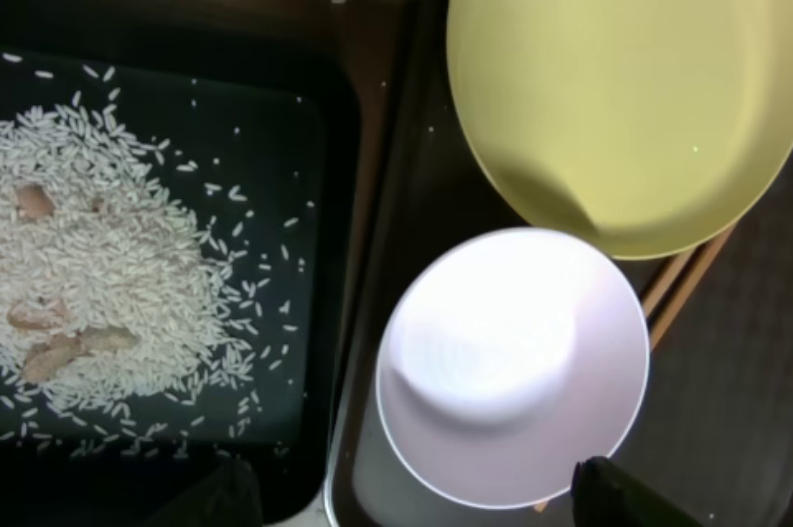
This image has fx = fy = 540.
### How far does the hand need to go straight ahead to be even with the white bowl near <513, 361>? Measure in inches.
6.1

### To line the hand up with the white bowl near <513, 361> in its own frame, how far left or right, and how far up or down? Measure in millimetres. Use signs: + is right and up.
[50, -73]

